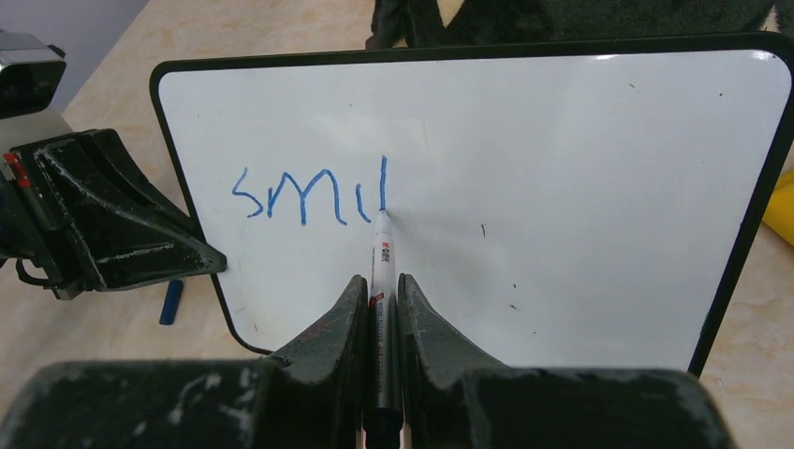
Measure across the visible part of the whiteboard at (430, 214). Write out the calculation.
Real size ~ 29.3 cm
Opposite edges: (200, 224), (766, 200)
Size in the image = sqrt((766 - 200)**2 + (224 - 200)**2) = 567 px
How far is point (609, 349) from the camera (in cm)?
21.3
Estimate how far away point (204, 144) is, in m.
0.23
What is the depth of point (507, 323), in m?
0.23
